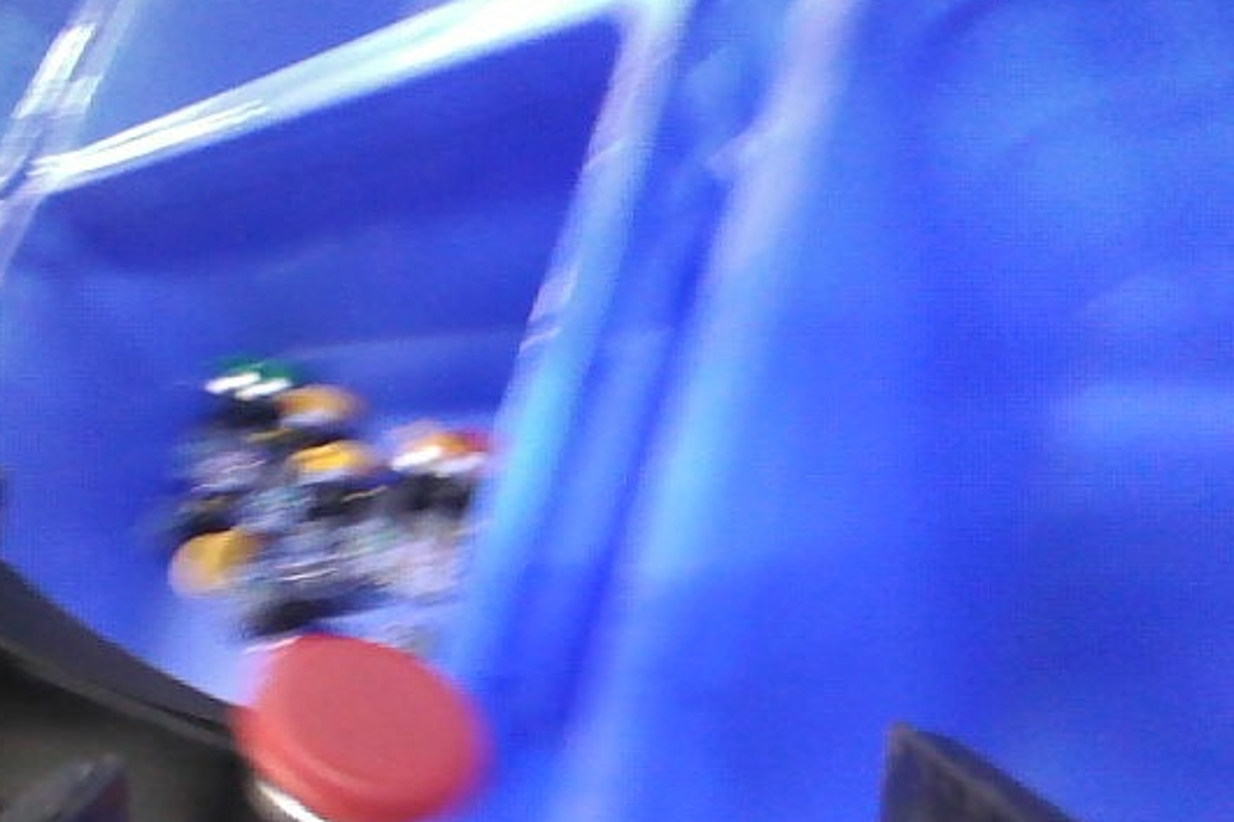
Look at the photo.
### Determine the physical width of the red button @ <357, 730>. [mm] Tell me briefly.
To fit around the red button @ <357, 730>, the fingers should spread 37mm.

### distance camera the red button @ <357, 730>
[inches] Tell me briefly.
The camera is separated from the red button @ <357, 730> by 6.8in.

